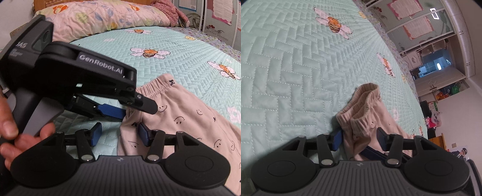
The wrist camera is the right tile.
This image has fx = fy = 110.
(1) Depth estimate for the pink trousers at (366, 114), please.
A: 147mm
B: 77mm
C: 282mm
D: 539mm
Solution: A
(2) Depth estimate for point (404, 42), please.
A: 4141mm
B: 1393mm
C: 2003mm
D: 2880mm
Solution: C
(3) Depth estimate for point (431, 77), please.
A: 2667mm
B: 5755mm
Solution: A
(4) Depth estimate for point (299, 100), please.
A: 62mm
B: 246mm
C: 31mm
D: 123mm
Solution: D
(5) Depth estimate for point (396, 34), please.
A: 4078mm
B: 1947mm
Solution: B
